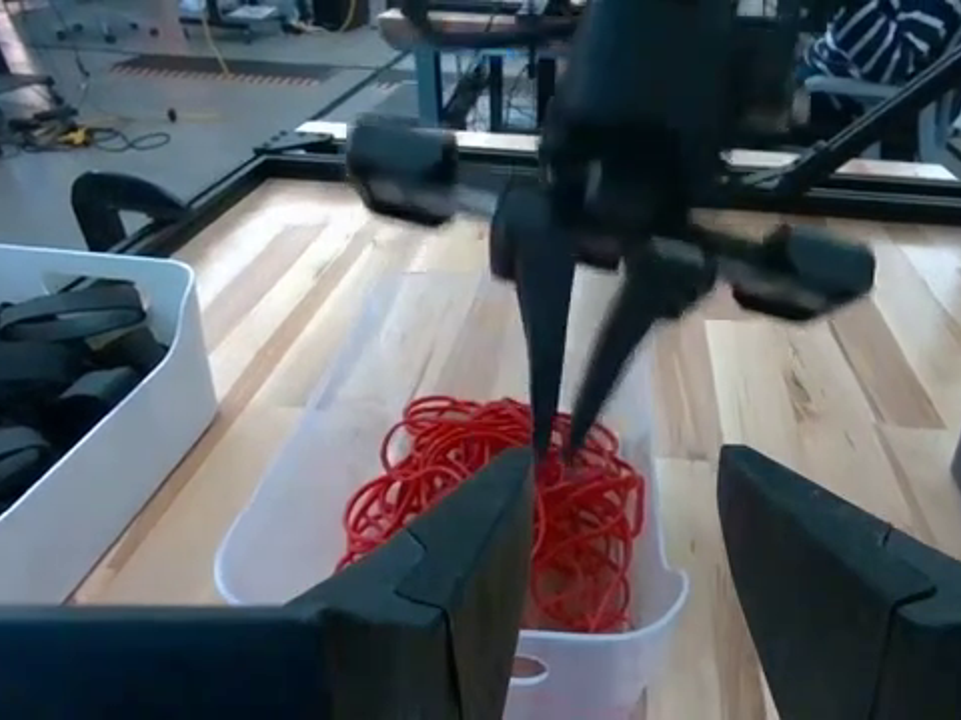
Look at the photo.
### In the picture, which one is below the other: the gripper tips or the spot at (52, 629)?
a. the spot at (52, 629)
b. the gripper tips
a

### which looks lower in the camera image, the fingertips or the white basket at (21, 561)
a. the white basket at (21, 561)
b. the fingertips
a

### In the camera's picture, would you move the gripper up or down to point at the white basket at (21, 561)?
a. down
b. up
a

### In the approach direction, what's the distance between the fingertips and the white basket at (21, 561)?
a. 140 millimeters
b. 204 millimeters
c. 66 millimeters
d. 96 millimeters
d

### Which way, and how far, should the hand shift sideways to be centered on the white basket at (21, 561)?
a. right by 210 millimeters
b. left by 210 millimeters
b

